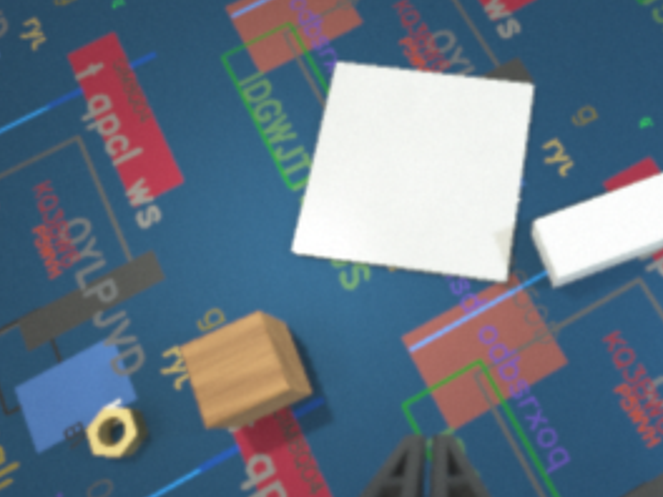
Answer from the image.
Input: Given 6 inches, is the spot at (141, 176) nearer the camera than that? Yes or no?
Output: No
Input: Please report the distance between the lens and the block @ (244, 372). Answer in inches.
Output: 10.7 inches
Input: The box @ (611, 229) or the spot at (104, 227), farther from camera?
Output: The spot at (104, 227)
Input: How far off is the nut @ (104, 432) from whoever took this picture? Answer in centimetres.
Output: 31.4 centimetres
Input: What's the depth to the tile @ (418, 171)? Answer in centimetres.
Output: 30.9 centimetres
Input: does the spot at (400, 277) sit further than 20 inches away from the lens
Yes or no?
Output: No
